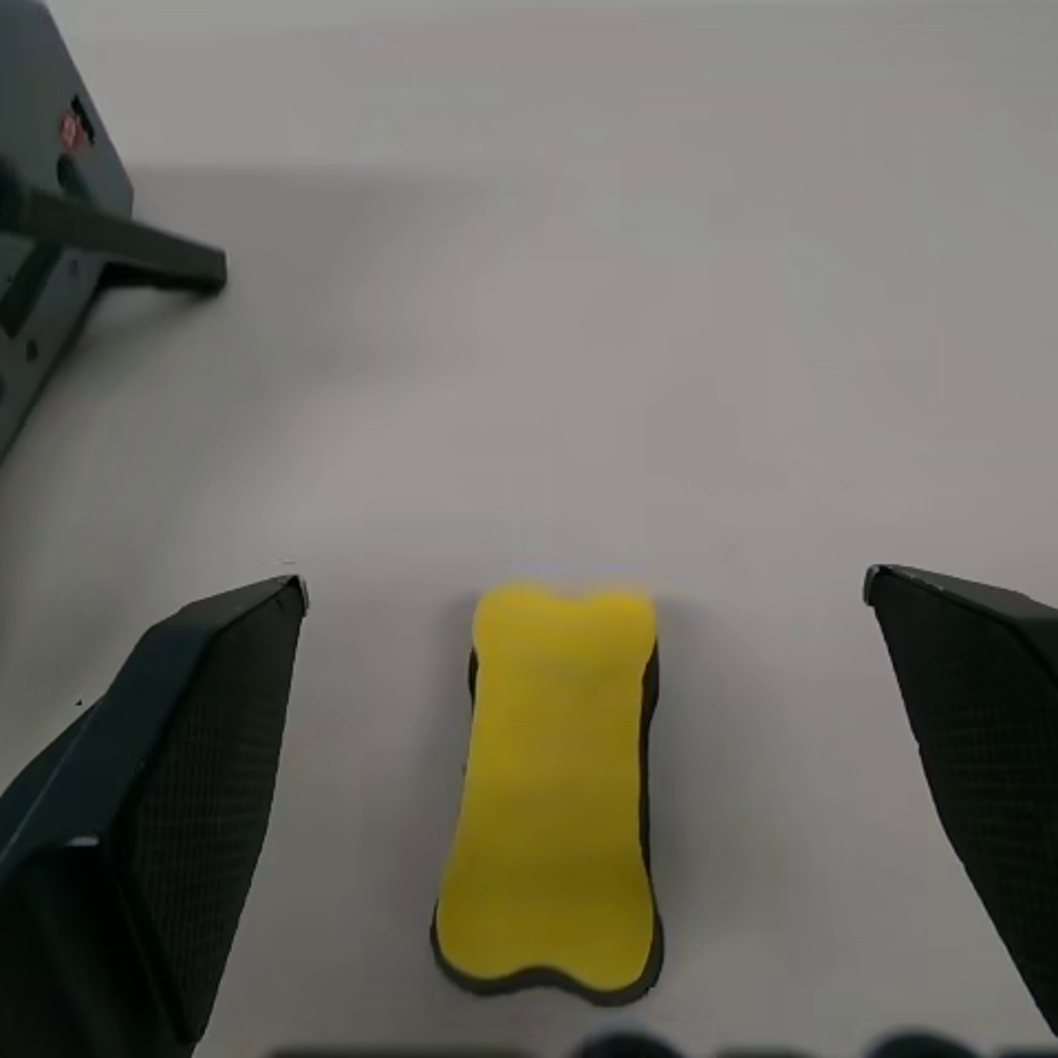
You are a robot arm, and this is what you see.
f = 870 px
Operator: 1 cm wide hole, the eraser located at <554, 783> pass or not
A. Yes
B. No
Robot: B
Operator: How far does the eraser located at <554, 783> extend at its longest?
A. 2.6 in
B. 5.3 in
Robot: A
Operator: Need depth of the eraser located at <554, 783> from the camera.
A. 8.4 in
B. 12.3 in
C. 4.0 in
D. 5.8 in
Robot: D
